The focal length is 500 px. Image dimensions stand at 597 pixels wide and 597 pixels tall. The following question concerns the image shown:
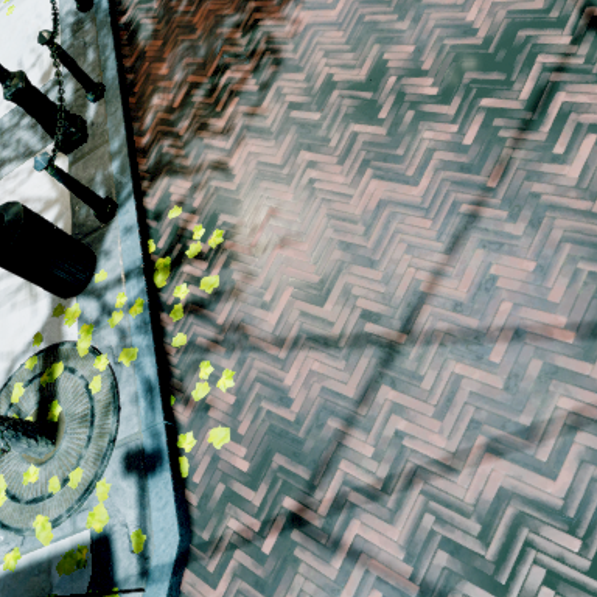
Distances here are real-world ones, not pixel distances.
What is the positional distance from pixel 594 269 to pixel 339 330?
1.81m

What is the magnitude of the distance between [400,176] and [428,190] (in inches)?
12.1

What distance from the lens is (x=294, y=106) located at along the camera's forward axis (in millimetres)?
5307

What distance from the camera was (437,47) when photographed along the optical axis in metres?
4.78

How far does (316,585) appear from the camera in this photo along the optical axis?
3139mm

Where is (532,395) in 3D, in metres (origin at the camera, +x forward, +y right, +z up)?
(3.10, 1.51, -0.63)

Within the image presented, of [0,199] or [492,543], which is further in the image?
[0,199]

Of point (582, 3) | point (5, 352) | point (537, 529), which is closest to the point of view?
point (537, 529)

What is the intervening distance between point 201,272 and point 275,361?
1.34 metres

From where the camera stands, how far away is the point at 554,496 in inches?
109

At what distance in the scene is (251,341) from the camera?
14.1ft

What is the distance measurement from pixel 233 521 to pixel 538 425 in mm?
2294

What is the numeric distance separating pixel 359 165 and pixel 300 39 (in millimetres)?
1943

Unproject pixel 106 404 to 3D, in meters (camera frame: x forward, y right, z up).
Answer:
(4.50, -1.74, -0.99)

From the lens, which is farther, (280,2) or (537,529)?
(280,2)

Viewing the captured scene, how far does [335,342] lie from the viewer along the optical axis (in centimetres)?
392

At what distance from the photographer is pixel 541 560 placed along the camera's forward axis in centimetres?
265

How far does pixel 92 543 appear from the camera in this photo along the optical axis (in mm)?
3934

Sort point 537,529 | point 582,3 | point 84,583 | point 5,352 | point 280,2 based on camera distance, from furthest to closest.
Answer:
point 280,2 → point 5,352 → point 582,3 → point 84,583 → point 537,529

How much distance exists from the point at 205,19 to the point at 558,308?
558 centimetres

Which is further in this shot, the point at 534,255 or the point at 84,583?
the point at 84,583

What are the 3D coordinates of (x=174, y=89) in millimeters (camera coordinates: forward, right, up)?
(6391, -1438, 2389)

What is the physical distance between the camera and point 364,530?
10.4ft
